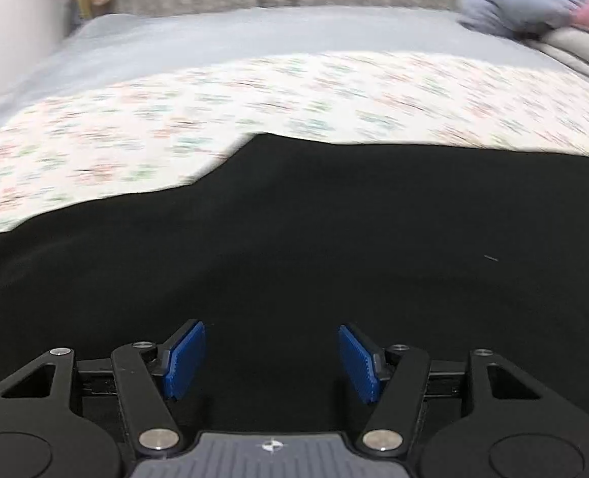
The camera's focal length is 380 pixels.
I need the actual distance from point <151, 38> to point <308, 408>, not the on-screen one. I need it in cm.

About 98.1 cm

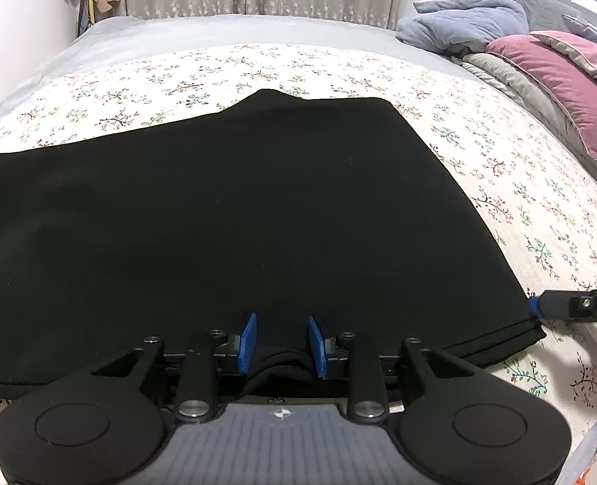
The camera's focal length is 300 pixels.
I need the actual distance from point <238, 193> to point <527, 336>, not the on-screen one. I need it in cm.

About 22.7 cm

